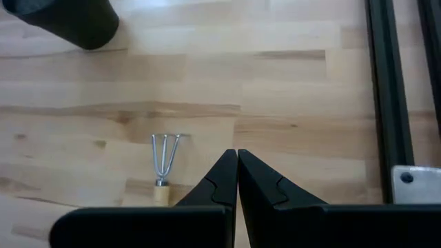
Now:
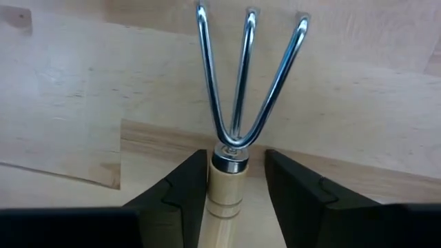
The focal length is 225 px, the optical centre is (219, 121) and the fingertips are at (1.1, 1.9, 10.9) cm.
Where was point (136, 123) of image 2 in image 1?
[132, 179]
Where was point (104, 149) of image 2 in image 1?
[117, 191]
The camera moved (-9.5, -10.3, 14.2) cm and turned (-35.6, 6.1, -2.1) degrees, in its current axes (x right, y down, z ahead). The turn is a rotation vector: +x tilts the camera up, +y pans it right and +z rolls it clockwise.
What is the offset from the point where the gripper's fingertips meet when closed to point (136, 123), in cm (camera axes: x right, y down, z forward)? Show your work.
Match in image 1: (132, 179)
Lens distortion: small
Without the rotation = (132, 179) rotated by (35.6, -6.1, 2.1) degrees = (98, 29)
Parallax in y = 29 - 123 = -94 px
Pixels from centre = 29 - 121 = -92 px
Depth = (focal length × move down - pixels from centre × move ahead) / parallax = (225 × (-10.3) - (-92) × 14.2) / (-94) = (-2317.5 - (-1306.4)) / (-94) = -1011.1 / (-94) = 10.8 cm
Right of the camera = (x - centre x) × depth / focal length = (136 - 219) × 10.8 / 225 = -4.0 cm
Down from the camera = (y - centre y) × depth / focal length = (123 - 121) × 10.8 / 225 = 0.1 cm
Offset = (right, down, depth) - fingertips = (-4.0, 0.1, 10.8) - (1.1, 1.9, 10.9) = (-5.1, -1.8, -0.1) cm
Between the fingers? no
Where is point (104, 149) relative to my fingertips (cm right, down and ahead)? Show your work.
Match in image 1: (117, 191)
Lens distortion: small
Without the rotation = (117, 191) rotated by (35.6, -6.1, 2.1) degrees = (85, 42)
Parallax in y = 42 - 149 = -107 px
Pixels from centre = 42 - 121 = -79 px
Depth = (focal length × move down - pixels from centre × move ahead) / parallax = (225 × (-10.3) - (-79) × 14.2) / (-107) = (-2317.5 - (-1121.8)) / (-107) = -1195.7 / (-107) = 11.2 cm
Right of the camera = (x - centre x) × depth / focal length = (104 - 219) × 11.2 / 225 = -5.7 cm
Down from the camera = (y - centre y) × depth / focal length = (149 - 121) × 11.2 / 225 = 1.4 cm
Offset = (right, down, depth) - fingertips = (-5.7, 1.4, 11.2) - (1.1, 1.9, 10.9) = (-6.8, -0.5, 0.3) cm
Between the fingers? no
